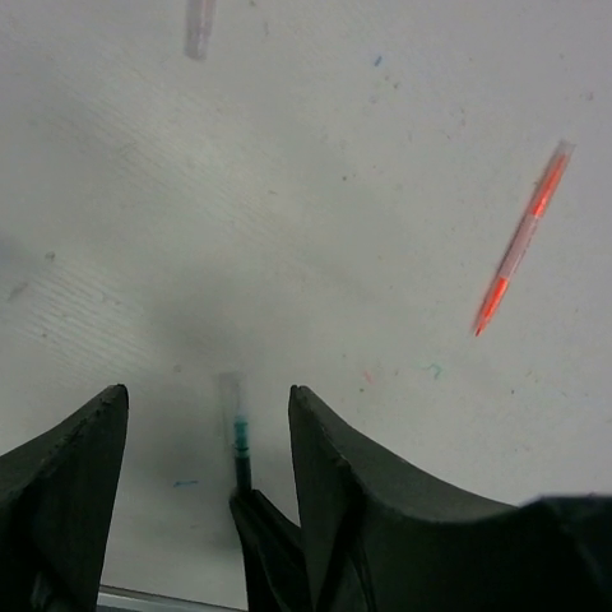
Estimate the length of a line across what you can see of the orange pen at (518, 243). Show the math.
Actual size ≈ 14.7 cm
Endpoints: (475, 334), (567, 143)
Size in pixels = √((567 − 475)² + (334 − 143)²) = 212 px
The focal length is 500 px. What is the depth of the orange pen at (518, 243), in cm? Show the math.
Depth = focal length × actual size ÷ size in pixels = 500 × 14.7 ÷ 212 = 34.7 cm
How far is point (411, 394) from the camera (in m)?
0.363
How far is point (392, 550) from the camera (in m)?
0.056
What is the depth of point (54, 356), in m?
0.250
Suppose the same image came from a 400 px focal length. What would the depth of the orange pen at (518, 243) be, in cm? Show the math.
Depth = focal length × actual size ÷ size in pixels = 400 × 14.7 ÷ 212 = 27.7 cm
